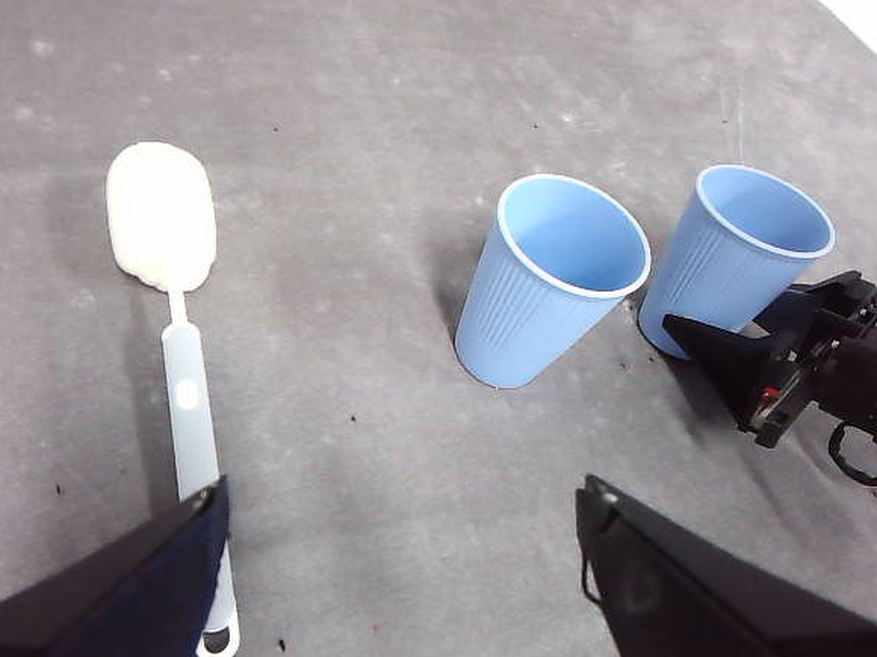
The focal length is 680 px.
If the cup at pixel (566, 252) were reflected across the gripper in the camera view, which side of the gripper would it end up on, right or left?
Left.
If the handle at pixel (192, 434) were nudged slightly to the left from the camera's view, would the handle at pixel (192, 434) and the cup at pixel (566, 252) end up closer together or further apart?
Further apart.
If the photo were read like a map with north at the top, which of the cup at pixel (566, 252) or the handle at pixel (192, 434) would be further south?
The handle.
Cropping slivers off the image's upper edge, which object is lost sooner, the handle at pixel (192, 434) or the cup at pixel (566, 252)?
The cup.
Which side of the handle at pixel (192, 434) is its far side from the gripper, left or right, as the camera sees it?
Left.
